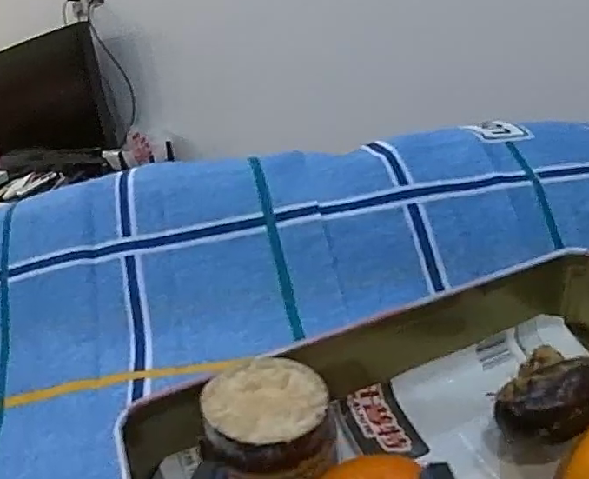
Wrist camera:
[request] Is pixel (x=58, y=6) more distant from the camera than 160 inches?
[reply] no
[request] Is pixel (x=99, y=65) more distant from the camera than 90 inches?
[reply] no
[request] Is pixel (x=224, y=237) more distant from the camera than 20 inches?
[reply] no
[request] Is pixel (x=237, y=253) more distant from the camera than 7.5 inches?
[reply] yes
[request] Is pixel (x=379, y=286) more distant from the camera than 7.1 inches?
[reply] yes
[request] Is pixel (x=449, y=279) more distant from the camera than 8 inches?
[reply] yes
